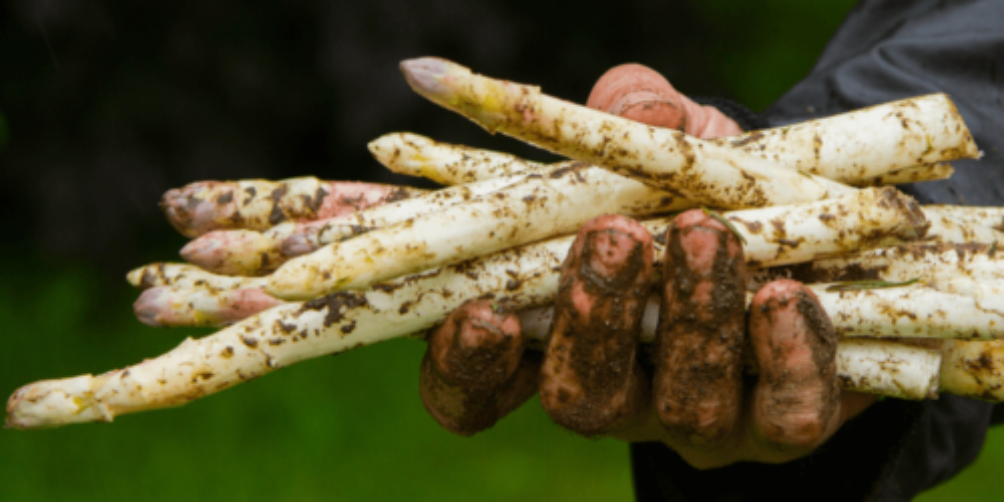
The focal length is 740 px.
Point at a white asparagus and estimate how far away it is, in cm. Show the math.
Position in the image: (298, 334)
Endpoints: (9, 418), (665, 225)
Size in pixels = sqrt((665 - 9)^2 + (418 - 225)^2) = 684 px
Real size: about 15.5 cm
Distance from the camera = focal length * real size / size in pixels = 740 * 15.5 / 684 = 16.8 cm
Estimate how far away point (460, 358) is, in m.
0.160
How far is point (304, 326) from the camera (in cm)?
16.5
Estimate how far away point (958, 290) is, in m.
0.157
